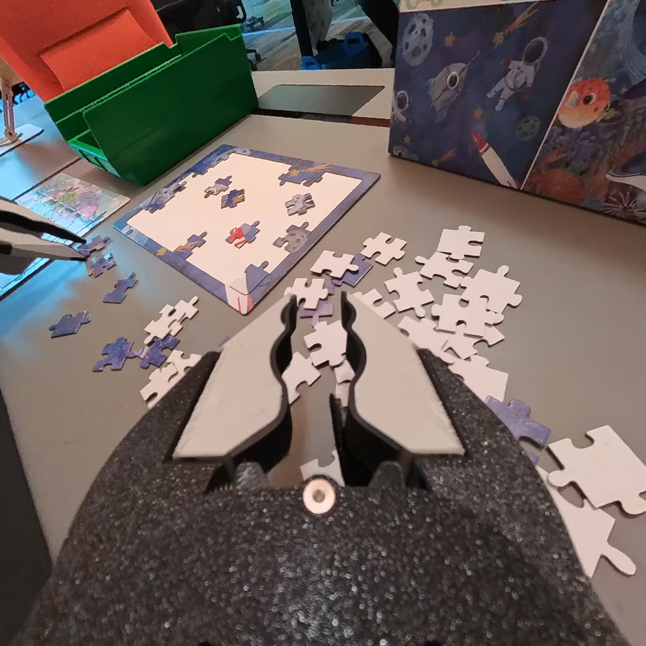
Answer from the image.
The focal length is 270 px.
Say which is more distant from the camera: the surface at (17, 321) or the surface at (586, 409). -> the surface at (17, 321)
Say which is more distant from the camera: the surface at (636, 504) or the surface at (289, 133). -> the surface at (289, 133)
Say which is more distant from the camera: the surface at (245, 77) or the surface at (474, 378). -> the surface at (245, 77)
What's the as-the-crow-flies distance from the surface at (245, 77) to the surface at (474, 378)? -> about 58.3 centimeters
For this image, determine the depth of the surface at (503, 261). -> about 20.4 centimeters
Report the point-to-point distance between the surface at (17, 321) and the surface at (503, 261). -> about 49.2 centimeters
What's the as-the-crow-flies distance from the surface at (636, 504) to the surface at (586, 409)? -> about 4.1 centimeters
